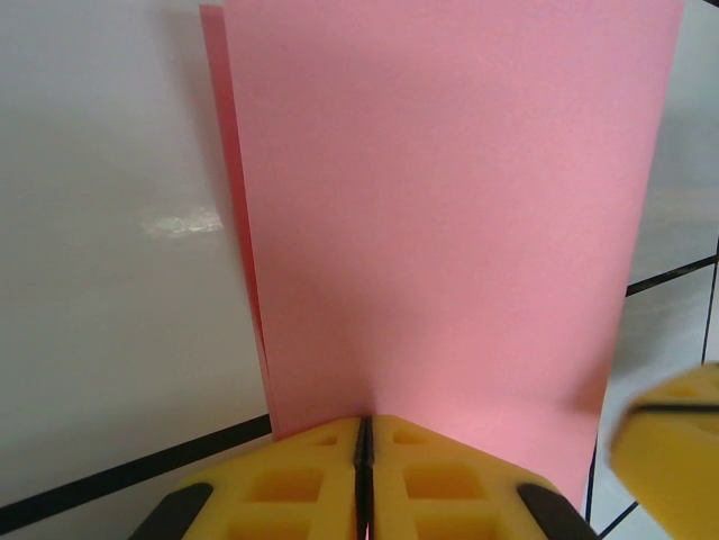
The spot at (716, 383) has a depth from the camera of 0.107 metres.
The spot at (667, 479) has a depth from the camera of 0.090 metres.
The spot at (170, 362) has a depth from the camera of 0.069 metres.
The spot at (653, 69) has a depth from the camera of 0.141 metres.
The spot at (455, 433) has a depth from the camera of 0.111 metres.
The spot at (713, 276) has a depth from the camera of 0.204 metres.
